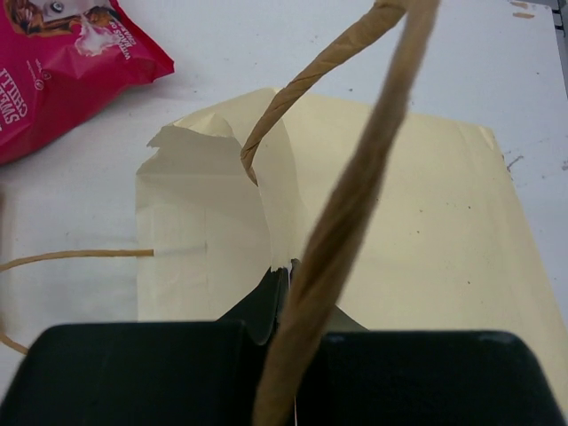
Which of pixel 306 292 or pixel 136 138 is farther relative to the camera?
pixel 136 138

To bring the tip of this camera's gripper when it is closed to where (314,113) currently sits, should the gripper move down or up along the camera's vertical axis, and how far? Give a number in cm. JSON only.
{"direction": "up", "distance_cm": 13.3}

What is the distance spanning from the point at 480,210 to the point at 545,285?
0.101 m

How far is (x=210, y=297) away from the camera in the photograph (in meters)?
0.288

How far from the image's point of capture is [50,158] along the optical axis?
34.5 centimetres

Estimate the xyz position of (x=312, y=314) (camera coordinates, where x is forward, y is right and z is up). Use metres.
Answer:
(0.087, 0.005, -0.024)

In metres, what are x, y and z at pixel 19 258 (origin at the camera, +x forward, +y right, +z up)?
(0.315, -0.249, -0.037)

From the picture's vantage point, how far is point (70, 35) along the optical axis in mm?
306

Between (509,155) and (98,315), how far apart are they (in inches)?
18.56

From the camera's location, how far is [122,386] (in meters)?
0.030

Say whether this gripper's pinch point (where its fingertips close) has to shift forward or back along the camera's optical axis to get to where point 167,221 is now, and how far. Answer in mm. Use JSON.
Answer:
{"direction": "forward", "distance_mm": 126}

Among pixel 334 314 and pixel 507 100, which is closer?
pixel 334 314

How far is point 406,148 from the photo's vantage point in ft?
1.267

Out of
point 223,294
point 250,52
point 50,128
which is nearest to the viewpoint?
point 223,294

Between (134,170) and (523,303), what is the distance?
417mm

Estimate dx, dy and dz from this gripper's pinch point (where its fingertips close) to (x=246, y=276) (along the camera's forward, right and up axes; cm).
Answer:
(14.2, -3.6, -3.0)

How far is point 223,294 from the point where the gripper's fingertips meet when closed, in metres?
0.155

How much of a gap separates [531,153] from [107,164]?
0.477 m

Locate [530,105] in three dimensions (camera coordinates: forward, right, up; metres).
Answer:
(0.435, 0.301, 0.143)

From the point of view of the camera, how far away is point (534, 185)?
401 millimetres

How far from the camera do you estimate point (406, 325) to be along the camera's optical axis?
32.8 centimetres

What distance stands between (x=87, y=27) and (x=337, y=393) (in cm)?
38.9

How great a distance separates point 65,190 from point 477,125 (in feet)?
1.506

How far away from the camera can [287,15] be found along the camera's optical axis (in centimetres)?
43.1

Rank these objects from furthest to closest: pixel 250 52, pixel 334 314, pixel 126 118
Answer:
pixel 250 52 → pixel 126 118 → pixel 334 314

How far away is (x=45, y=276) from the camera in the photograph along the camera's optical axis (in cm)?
31.3
